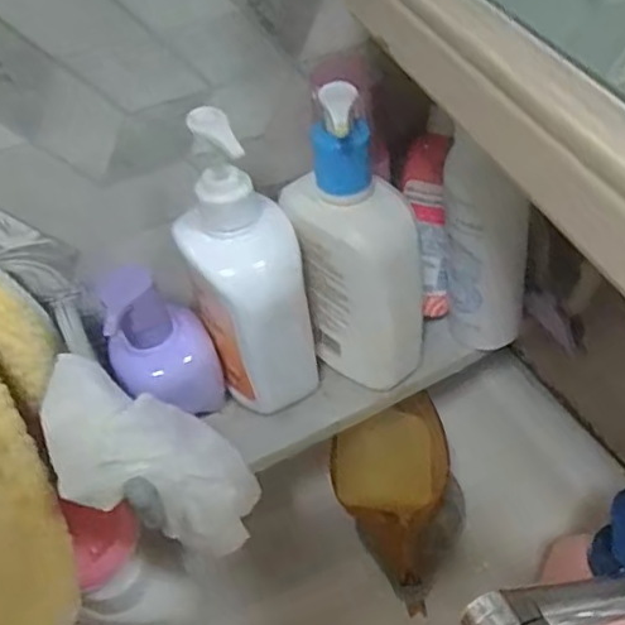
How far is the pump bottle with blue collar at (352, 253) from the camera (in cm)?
40.1
